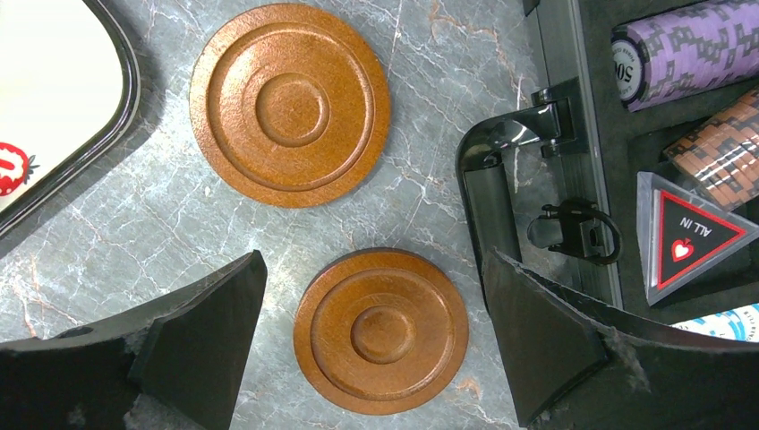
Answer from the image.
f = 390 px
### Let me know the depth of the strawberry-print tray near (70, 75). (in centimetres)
The strawberry-print tray near (70, 75) sits about 20.9 cm away.

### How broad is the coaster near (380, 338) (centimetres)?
Maybe 10.9 cm.

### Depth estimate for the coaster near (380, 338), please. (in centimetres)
Around 24.5 cm.

